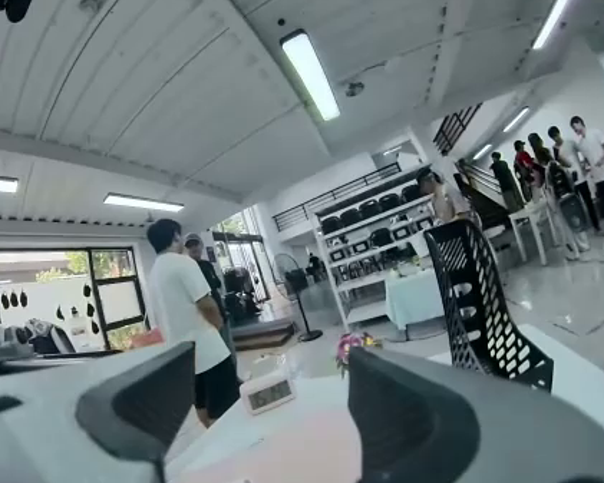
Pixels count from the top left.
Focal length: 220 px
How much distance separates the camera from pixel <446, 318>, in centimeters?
Around 40 cm.
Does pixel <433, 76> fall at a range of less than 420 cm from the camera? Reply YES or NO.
YES
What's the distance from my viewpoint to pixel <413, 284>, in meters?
Roughly 2.09 m.
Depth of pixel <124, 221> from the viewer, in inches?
124 in, roughly.
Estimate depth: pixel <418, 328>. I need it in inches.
I'd estimate 88 in.
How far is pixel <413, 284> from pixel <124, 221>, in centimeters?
roughly 455 cm
